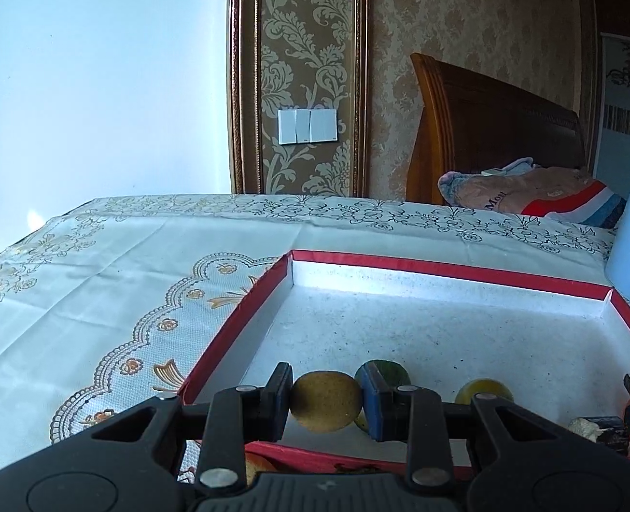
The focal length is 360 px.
Query: Estimate how far from the lens the point at x=369, y=112 is. Tell me briefly.
Result: That's 103.7cm.
Query: Checking: how far is the point at x=523, y=14 from my camera right now? Tell me briefly.
Result: It's about 134.3cm away.
Query: the depth at the point at x=206, y=236? Tell me briefly.
Result: It's 44.7cm away.
Query: Which is more close to camera, the point at x=296, y=154 or the point at x=515, y=106? Tell me briefly.
Result: I'd say the point at x=296, y=154.
Query: Tell me how far into the scene the point at x=183, y=420 sits, measured from the camera. Tell me briefly.
Result: Approximately 8.9cm.
